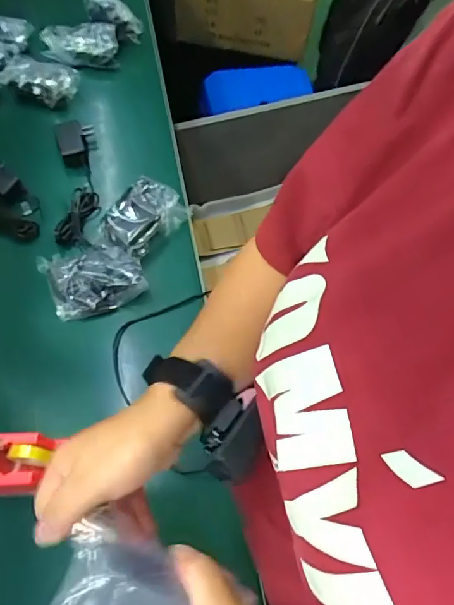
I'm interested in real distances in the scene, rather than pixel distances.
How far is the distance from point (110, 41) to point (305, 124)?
41.0 centimetres

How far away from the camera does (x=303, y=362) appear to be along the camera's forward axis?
0.774ft

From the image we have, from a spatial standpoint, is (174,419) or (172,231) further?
(172,231)

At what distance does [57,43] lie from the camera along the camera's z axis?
32.89 inches

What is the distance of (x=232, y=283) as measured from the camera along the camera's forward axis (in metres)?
0.36

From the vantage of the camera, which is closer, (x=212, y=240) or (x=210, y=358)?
(x=210, y=358)

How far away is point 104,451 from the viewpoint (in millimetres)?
284

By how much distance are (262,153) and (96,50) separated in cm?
38.5

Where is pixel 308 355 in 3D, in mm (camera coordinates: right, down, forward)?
(41, 27, 234)

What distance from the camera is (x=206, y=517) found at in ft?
1.47

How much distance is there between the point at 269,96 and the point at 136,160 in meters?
0.52

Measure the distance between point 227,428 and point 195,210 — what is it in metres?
0.84

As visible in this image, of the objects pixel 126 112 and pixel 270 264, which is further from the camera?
pixel 126 112

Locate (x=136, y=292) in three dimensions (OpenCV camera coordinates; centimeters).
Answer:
(-11.6, -1.3, 59.7)

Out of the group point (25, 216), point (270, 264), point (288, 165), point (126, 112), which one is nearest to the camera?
point (270, 264)

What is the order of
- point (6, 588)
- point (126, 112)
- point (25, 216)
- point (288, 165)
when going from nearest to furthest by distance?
point (6, 588) < point (25, 216) < point (126, 112) < point (288, 165)

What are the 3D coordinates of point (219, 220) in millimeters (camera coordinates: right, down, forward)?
(-19, -201, 1137)

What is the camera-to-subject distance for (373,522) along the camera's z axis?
0.19 meters

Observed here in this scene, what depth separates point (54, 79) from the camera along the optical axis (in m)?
0.76

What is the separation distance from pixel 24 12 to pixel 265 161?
5.120ft

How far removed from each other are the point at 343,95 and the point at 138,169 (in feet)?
1.58

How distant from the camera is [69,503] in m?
0.28

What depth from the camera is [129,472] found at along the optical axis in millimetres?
283
